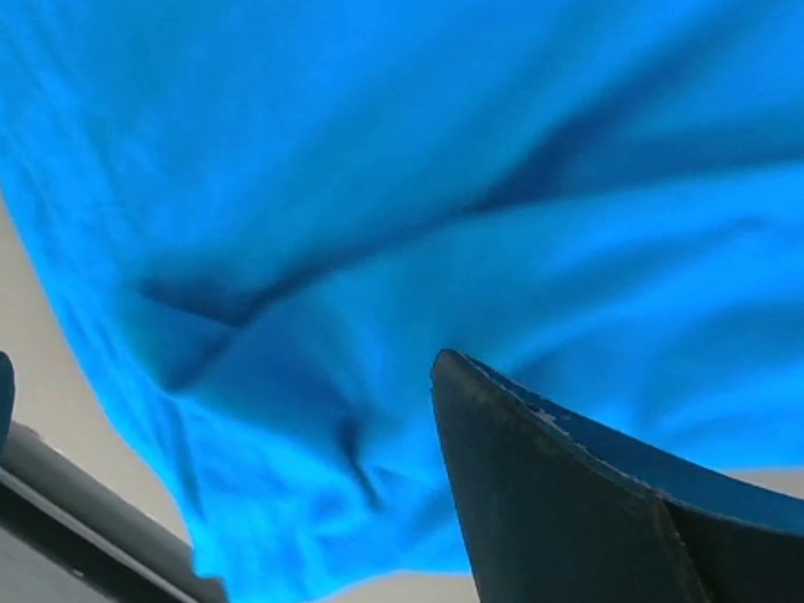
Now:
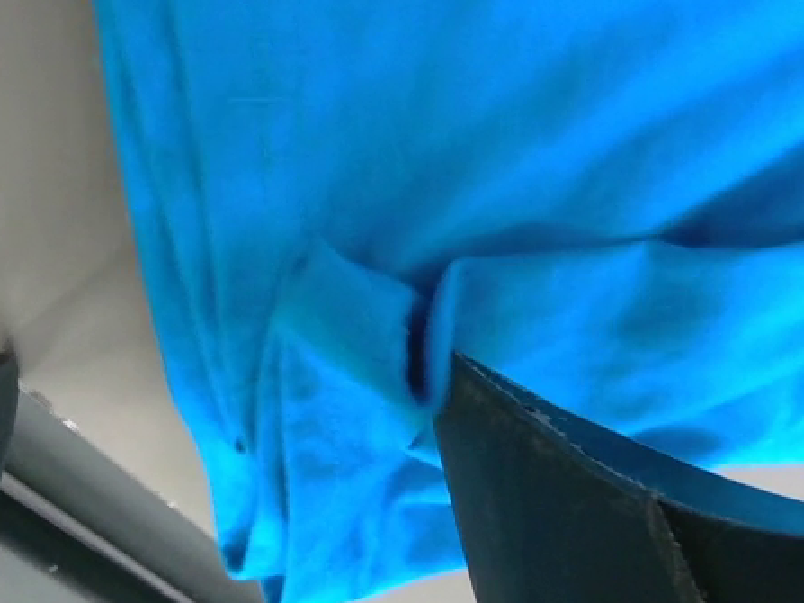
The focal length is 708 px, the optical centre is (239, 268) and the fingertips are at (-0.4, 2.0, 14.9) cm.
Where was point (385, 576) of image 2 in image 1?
[329, 581]
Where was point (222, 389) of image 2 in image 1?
[140, 416]
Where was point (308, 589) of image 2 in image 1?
[252, 588]
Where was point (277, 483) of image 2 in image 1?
[190, 491]
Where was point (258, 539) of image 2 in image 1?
[192, 535]
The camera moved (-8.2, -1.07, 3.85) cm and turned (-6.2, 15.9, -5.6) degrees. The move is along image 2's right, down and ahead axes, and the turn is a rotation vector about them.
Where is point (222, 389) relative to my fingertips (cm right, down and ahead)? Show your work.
Same point in image 1: (140, 416)
Lens distortion: small
Without the rotation = (140, 416) rotated by (6.2, -15.9, 5.6) degrees = (-82, 325)
Parallax in x = -82 - 222 = -304 px
Pixels from centre = -82 - 239 = -321 px
Depth = (focal length * move right - pixels from centre * move ahead) / parallax = (708 * (-8.2) - (-321) * 3.85) / (-304) = (-5805.6 - (-1235.85)) / (-304) = -4569.75 / (-304) = 15.0 cm
Right of the camera = (x - centre x) * depth / focal length = (222 - 239) * 15.0 / 708 = -0.4 cm
Down from the camera = (y - centre y) * depth / focal length = (389 - 268) * 15.0 / 708 = 2.6 cm
Offset = (right, down, depth) - fingertips = (-0.4, 2.6, 15.0) - (-0.4, 2.0, 14.9) = (0.0, 0.6, 0.1) cm
Between the fingers? yes
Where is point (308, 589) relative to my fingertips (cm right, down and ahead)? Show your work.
Same point in image 1: (252, 588)
Lens distortion: small
Without the rotation = (252, 588) rotated by (6.2, -15.9, 5.6) degrees = (27, 500)
Parallax in x = 27 - 308 = -281 px
Pixels from centre = 27 - 239 = -212 px
Depth = (focal length * move right - pixels from centre * move ahead) / parallax = (708 * (-8.2) - (-212) * 3.85) / (-281) = (-5805.6 - (-816.2)) / (-281) = -4989.4 / (-281) = 17.8 cm
Right of the camera = (x - centre x) * depth / focal length = (308 - 239) * 17.8 / 708 = 1.7 cm
Down from the camera = (y - centre y) * depth / focal length = (589 - 268) * 17.8 / 708 = 8.1 cm
Offset = (right, down, depth) - fingertips = (1.7, 8.1, 17.8) - (-0.4, 2.0, 14.9) = (2.1, 6.1, 2.9) cm
Between the fingers? no
